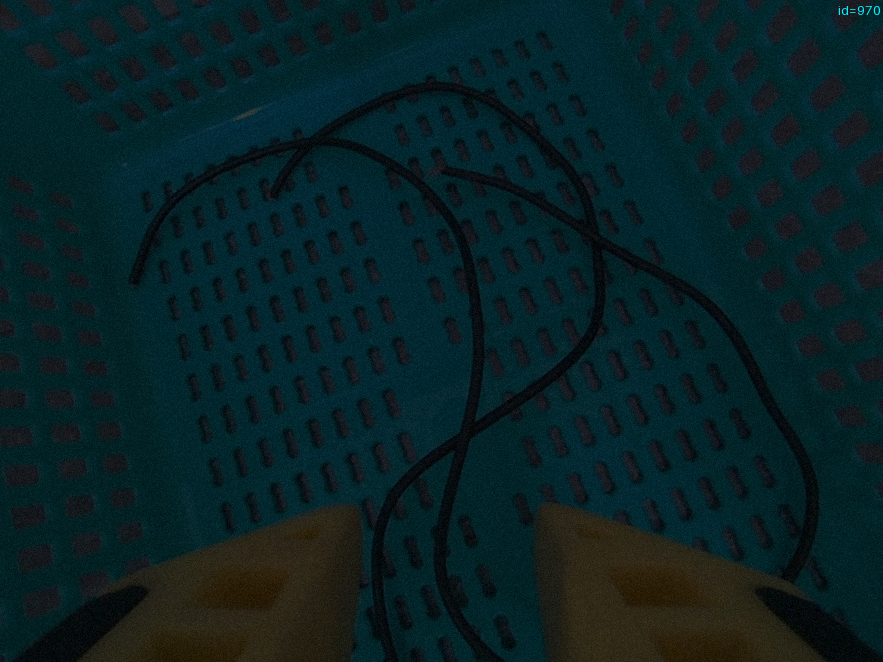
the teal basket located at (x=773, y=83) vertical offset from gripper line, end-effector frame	2.7 inches up
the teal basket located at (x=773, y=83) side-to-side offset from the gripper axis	3.2 inches to the right
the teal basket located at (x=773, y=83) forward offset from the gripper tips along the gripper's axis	3.2 inches
